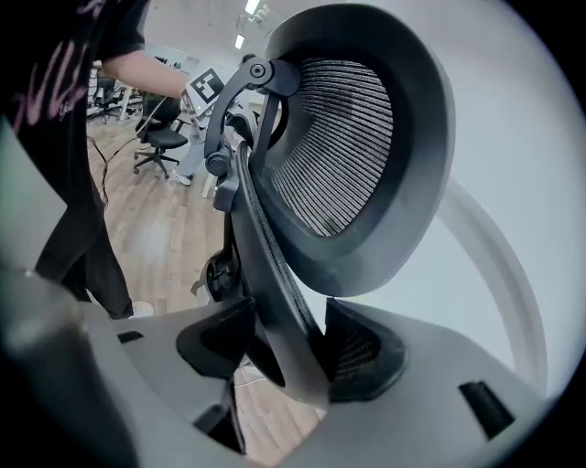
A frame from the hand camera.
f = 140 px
Next, the distance between the surface at x=172, y=278 and the surface at x=219, y=220. In centimeters, please.
Answer: about 74.8 cm
Tell me how far it is between the surface at x=188, y=226 and the surface at x=175, y=262. In centimeters, please.
Answer: about 38.9 cm
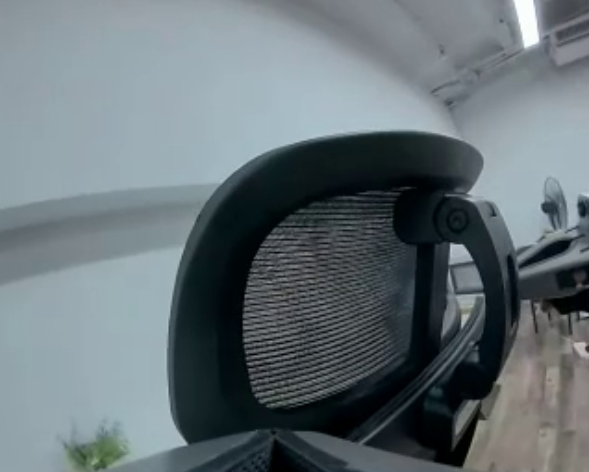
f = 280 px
Next, the distance between the surface at x=162, y=319 and the surface at x=125, y=313. In centimeters, please.
Answer: about 12.4 cm
Tell me how far it is between the surface at x=93, y=276 and the surface at x=454, y=62. In centimeters, please.
Answer: about 457.6 cm
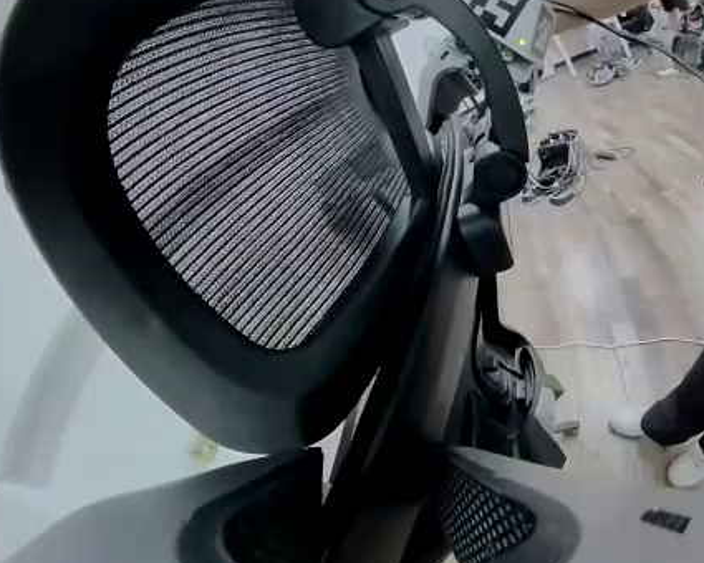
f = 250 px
Next, the distance between the surface at x=582, y=161 and the surface at x=532, y=181. In centimeters, please.
Answer: about 38.7 cm
Tell me how far it is between the surface at x=542, y=239 and the surface at x=595, y=361. In centimeters, please.
Answer: about 78.4 cm
